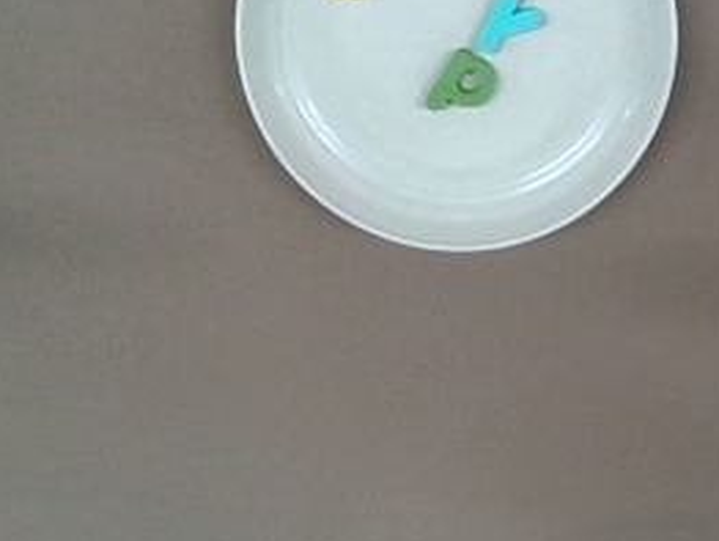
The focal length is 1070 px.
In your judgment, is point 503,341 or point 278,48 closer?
point 278,48

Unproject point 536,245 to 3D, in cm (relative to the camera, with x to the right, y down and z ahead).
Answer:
(8.9, -1.3, 52.8)

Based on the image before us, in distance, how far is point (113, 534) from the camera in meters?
0.632

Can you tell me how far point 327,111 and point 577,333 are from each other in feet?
0.560

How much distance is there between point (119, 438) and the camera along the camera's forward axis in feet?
1.989

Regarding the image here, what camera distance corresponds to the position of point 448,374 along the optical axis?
563 millimetres

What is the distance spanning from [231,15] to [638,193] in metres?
0.212

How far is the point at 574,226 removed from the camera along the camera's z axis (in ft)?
1.710

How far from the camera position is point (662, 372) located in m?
0.545

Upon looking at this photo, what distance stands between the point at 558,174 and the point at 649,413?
0.481 ft

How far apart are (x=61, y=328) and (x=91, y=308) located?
21 mm

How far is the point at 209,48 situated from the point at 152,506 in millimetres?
263

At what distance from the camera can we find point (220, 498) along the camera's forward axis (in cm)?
61.3

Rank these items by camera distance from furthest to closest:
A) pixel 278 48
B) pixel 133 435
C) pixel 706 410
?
pixel 133 435 > pixel 706 410 > pixel 278 48

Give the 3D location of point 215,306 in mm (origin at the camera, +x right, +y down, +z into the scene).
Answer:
(-72, 18, 567)

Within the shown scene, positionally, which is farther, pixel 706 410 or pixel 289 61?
pixel 706 410

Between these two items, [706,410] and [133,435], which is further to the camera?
[133,435]

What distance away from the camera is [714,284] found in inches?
20.56

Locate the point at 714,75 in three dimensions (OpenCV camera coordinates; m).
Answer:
(0.168, -0.092, 0.481)

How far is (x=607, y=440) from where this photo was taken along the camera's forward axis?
0.566 m

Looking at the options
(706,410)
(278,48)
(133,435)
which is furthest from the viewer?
(133,435)

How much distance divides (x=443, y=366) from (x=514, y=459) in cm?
6.8

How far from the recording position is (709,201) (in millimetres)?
506
